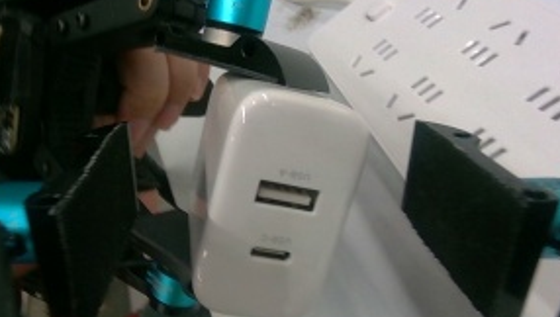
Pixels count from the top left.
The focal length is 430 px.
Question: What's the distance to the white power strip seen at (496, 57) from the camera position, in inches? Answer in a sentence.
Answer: The white power strip seen at (496, 57) appears at a camera distance of 7.2 in.

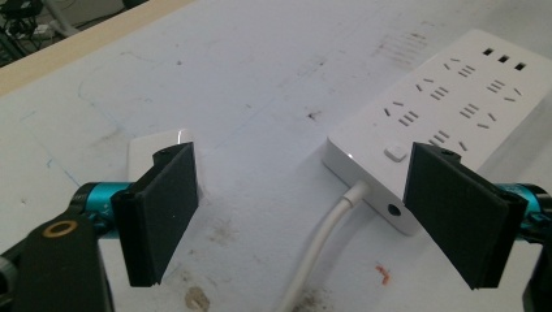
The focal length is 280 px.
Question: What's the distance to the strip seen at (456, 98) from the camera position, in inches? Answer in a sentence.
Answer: The strip seen at (456, 98) appears at a camera distance of 8.7 in.

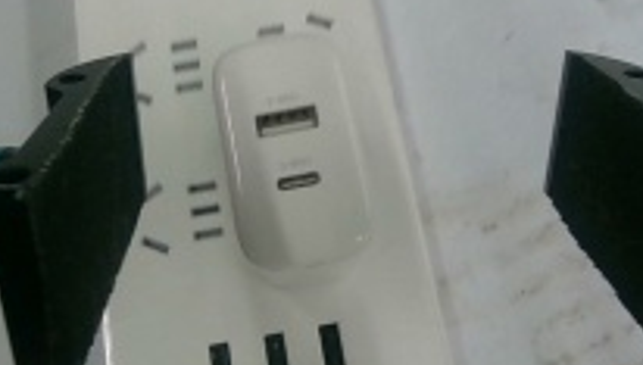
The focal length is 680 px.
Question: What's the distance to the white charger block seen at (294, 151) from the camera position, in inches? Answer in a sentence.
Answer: The white charger block seen at (294, 151) appears at a camera distance of 7.2 in.

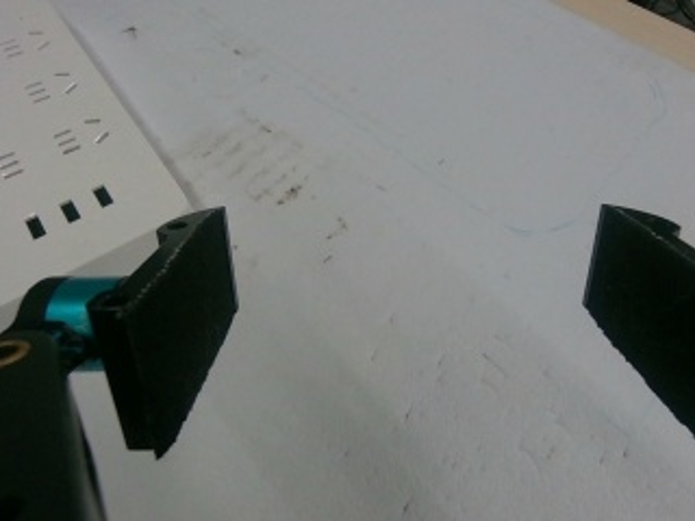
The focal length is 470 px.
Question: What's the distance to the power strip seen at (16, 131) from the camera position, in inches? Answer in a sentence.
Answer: The power strip seen at (16, 131) appears at a camera distance of 8.8 in.

